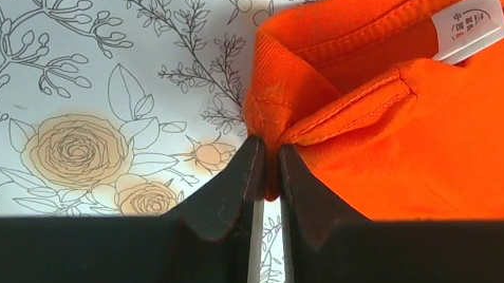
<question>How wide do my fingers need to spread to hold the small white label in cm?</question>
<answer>roughly 2.5 cm</answer>
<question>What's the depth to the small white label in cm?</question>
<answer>roughly 15.2 cm</answer>
